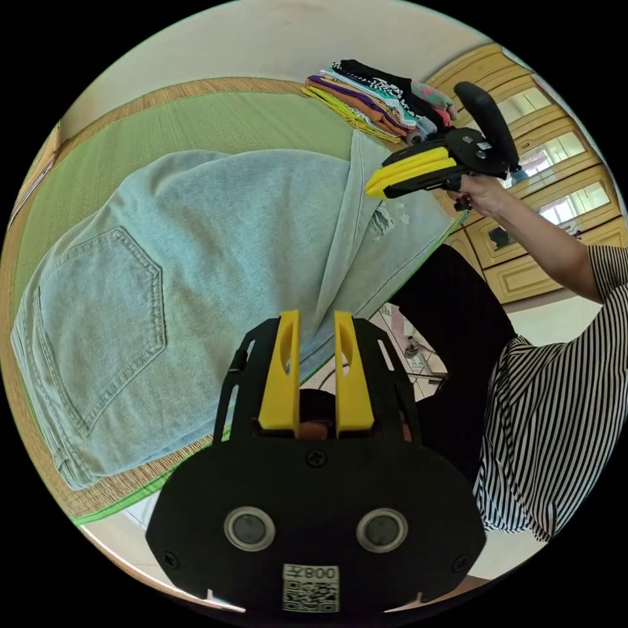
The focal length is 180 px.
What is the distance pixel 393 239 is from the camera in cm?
36.5

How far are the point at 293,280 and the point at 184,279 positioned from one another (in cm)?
14.1

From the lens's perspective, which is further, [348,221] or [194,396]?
[348,221]

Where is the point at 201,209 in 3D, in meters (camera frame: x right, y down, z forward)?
(-0.150, -0.142, 0.185)

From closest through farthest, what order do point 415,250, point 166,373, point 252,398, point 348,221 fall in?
point 252,398 < point 166,373 < point 348,221 < point 415,250

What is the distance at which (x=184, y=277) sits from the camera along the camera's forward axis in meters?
0.184

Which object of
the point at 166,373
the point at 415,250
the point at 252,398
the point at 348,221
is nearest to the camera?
the point at 252,398

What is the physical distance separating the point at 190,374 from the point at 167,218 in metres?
0.190

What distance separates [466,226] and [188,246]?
73.09 inches

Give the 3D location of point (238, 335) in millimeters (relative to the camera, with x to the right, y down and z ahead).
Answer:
(-97, 20, 212)

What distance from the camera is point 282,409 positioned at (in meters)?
0.067

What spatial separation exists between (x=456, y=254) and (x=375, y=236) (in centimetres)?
34.7

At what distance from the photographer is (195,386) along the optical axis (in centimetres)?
17.4

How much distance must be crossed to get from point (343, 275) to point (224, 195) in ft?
0.701

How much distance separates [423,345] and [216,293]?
1.517 metres

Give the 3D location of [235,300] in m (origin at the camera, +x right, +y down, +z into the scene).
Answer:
(-0.102, -0.023, 0.215)

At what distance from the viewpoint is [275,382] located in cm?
7.7

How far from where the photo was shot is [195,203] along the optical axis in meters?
0.179

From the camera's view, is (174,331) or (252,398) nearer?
(252,398)

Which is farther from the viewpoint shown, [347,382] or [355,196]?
[355,196]

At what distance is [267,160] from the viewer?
0.769 ft

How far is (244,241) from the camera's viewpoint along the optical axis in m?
0.220

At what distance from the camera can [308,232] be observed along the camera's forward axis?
26.5cm
